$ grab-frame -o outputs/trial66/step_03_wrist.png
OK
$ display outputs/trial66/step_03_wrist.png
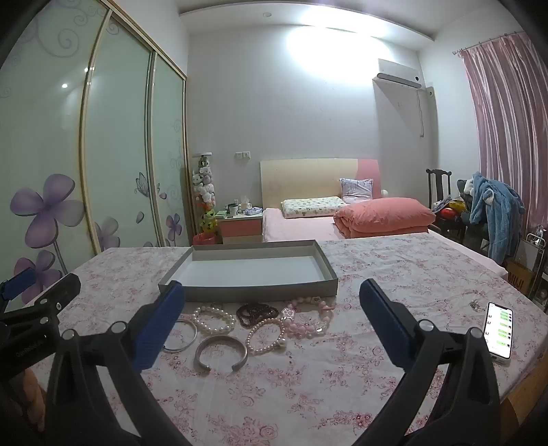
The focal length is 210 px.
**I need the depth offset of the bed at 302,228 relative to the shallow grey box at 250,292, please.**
about 1.40 m

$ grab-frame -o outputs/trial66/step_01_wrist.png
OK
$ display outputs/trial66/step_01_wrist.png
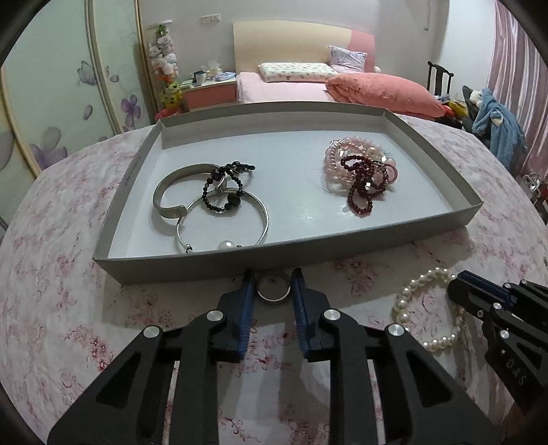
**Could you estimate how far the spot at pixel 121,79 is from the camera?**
about 1.01 m

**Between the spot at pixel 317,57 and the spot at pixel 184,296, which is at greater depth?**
the spot at pixel 317,57

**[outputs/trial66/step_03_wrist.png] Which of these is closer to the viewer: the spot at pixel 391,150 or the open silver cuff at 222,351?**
the open silver cuff at 222,351

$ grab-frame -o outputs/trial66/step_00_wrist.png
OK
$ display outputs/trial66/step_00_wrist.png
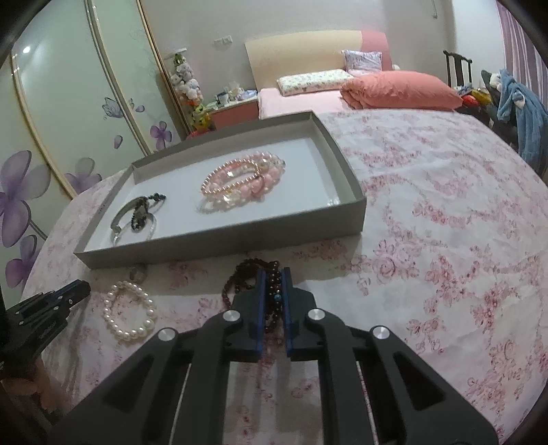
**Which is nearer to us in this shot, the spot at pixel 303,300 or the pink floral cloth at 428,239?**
the spot at pixel 303,300

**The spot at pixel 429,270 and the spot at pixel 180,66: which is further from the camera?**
the spot at pixel 180,66

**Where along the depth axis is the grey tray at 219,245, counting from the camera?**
about 0.16 m

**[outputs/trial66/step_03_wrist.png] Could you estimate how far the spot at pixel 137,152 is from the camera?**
about 1.35 m

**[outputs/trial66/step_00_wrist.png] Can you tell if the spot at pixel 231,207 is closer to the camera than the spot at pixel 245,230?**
no

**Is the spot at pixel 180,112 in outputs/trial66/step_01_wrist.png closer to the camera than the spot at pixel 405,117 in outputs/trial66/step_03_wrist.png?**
yes

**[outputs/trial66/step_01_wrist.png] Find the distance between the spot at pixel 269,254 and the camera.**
about 0.11 m

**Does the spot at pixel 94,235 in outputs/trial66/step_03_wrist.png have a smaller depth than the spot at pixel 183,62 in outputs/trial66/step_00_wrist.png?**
yes

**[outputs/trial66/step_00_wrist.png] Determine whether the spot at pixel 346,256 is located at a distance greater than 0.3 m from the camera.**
no

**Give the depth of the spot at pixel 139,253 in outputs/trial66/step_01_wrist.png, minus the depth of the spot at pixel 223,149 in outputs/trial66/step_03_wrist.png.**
-2.23 m

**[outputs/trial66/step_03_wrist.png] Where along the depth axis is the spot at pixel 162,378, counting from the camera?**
about 0.18 m

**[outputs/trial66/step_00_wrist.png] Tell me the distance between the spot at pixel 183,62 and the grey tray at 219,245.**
about 2.19 m

